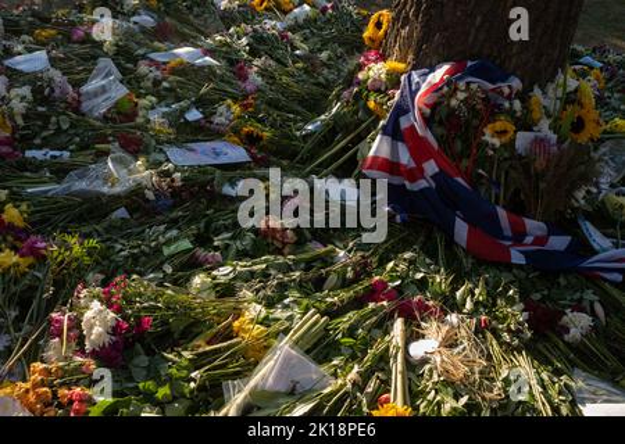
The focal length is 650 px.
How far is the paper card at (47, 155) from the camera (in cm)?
410.7
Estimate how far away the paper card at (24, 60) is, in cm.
482.8
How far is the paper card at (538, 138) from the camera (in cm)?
360.0
